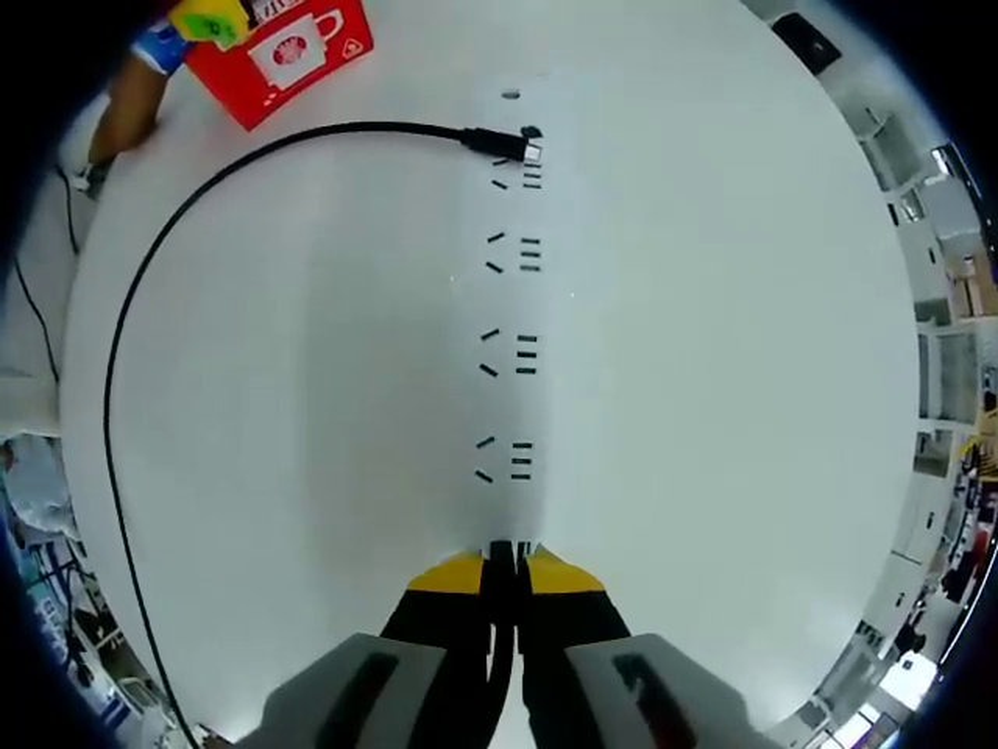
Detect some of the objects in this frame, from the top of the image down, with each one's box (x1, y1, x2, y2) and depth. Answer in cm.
- yellow object: [527, 548, 605, 595]; 8.4 cm
- yellow object: [409, 554, 483, 595]; 8.9 cm

